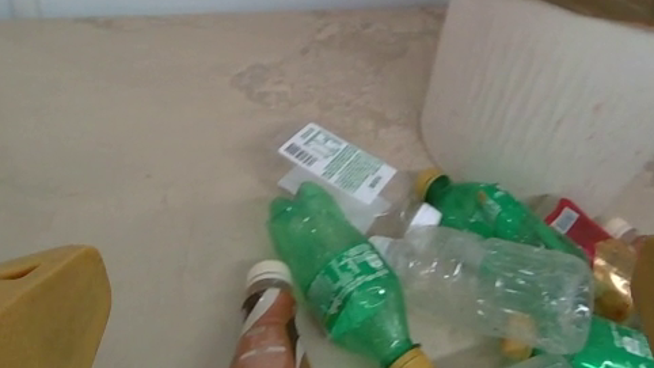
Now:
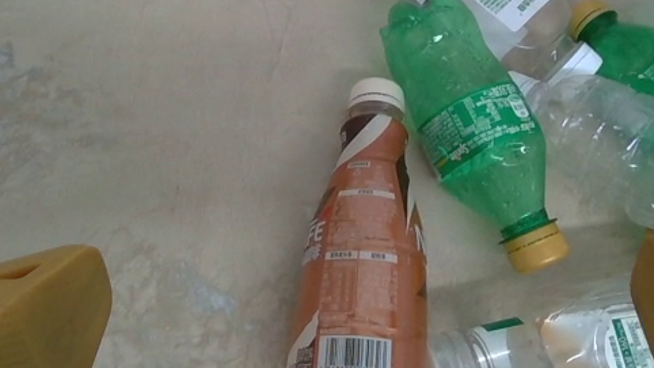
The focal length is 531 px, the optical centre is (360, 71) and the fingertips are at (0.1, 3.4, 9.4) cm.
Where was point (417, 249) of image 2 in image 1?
out of view
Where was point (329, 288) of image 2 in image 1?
out of view
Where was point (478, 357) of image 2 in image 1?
out of view
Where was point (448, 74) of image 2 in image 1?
[318, 245]
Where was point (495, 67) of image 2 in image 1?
[355, 233]
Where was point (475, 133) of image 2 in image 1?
[342, 286]
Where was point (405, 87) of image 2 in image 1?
[290, 264]
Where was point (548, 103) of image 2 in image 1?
[405, 255]
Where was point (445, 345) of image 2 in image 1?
out of view
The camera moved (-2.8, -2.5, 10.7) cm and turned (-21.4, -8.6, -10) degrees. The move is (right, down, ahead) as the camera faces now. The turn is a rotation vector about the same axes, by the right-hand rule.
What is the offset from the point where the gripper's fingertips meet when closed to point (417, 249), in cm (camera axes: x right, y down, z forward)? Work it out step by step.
Same point in image 1: out of view, so can't triangulate
Estimated depth ≈ 23.6 cm
Right of the camera = (x - centre x) × depth / focal length = (417 - 360) × 23.6 / 531 = 2.5 cm
Down from the camera = (y - centre y) × depth / focal length = (249 - 71) × 23.6 / 531 = 7.9 cm
Offset = (right, down, depth) - fingertips = (2.5, 7.9, 23.6) - (0.1, 3.4, 9.4) = (2.4, 4.5, 14.2) cm
Between the fingers? no
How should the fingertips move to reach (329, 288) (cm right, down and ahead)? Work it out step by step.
Same point in image 1: out of view, so can't triangulate
Estimated depth ≈ 21.7 cm
Right of the camera = (x - centre x) × depth / focal length = (329 - 360) × 21.7 / 531 = -1.3 cm
Down from the camera = (y - centre y) × depth / focal length = (288 - 71) × 21.7 / 531 = 8.9 cm
Offset = (right, down, depth) - fingertips = (-1.3, 8.9, 21.7) - (0.1, 3.4, 9.4) = (-1.4, 5.5, 12.3) cm
Between the fingers? no
